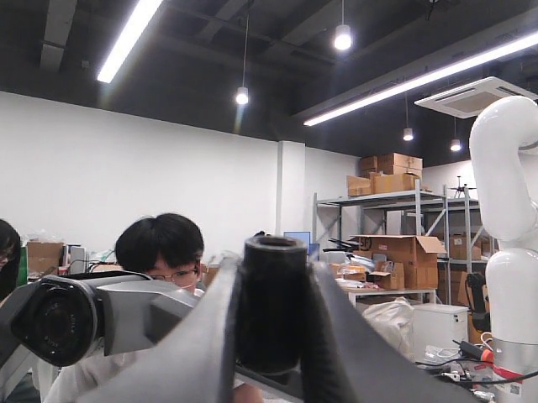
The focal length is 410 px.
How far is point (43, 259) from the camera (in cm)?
330.0
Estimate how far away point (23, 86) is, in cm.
350.1
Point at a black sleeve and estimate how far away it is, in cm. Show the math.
Position in the image: (270, 311)
Endpoints: (268, 374), (276, 236)
Size in pixels = sqrt((276 - 268)^2 + (374 - 236)^2) = 138 px
True size ≈ 3.7 cm
Distance = focal length * true size / size in pixels = 410 * 3.7 / 138 = 11.0 cm
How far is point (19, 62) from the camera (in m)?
3.529
